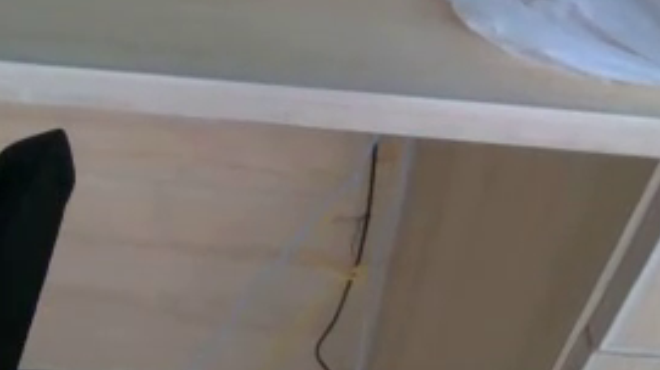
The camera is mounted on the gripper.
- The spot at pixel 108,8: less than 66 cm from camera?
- yes
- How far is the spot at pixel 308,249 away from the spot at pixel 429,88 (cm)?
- 72.2 cm
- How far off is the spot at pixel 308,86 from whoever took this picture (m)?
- 0.301 m
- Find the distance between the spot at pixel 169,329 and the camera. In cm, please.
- 113.5 cm
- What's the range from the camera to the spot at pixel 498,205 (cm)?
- 57.6 cm
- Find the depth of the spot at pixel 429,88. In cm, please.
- 30.7 cm
